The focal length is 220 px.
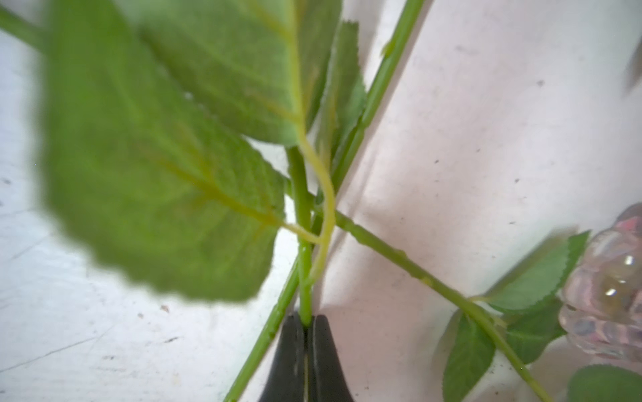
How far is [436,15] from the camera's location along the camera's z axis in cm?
7.5

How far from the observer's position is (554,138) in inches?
3.73

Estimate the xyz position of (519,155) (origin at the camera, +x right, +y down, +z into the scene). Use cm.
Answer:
(8.8, -1.8, 9.4)

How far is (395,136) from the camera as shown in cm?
8.4

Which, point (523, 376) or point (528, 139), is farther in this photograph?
point (523, 376)

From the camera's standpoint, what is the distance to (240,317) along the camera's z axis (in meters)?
0.097

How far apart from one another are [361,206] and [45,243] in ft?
0.370

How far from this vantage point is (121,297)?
0.283 feet

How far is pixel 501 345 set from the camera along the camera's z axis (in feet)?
0.405

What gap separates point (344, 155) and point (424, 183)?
0.120 feet

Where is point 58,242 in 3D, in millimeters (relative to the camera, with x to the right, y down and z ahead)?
(-87, 13, 77)

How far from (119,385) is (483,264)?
0.174m

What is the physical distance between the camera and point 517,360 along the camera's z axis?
0.131m

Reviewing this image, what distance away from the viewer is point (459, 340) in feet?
0.373

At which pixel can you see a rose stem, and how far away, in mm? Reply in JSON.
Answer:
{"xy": [305, 272], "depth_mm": 91}

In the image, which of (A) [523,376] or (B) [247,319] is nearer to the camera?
(B) [247,319]

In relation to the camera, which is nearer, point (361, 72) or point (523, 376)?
point (361, 72)
